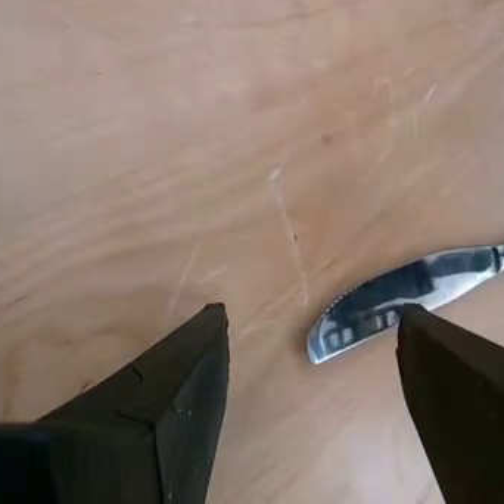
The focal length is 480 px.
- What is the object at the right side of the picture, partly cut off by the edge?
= It's a shiny silver table knife with a serrated edge.
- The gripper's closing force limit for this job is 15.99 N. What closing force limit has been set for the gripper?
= 15.99 N
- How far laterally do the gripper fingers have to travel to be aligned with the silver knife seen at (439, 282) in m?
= right by 0.052
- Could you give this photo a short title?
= Gripper Approaching a Silver Knife on a Wooden Table.
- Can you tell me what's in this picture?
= A shiny metal knife with a serrated edge lies on a scratched wooden surface, with two dark gripper fingers reaching in from the bottom.
